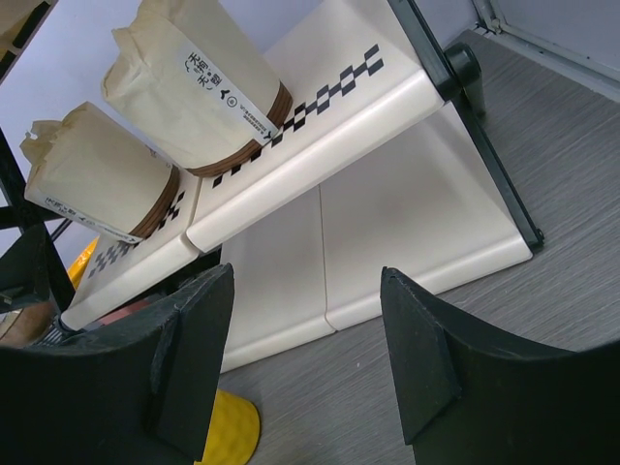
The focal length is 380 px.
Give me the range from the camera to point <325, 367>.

around 44.5 cm

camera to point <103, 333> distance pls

around 8.0 cm

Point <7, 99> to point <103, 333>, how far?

around 69.0 cm

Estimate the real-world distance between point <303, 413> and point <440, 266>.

around 22.5 cm

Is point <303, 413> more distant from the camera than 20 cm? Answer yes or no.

yes

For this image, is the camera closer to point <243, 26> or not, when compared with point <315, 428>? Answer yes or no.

no

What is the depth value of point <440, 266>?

around 38.6 cm

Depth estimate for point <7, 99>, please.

around 57.6 cm

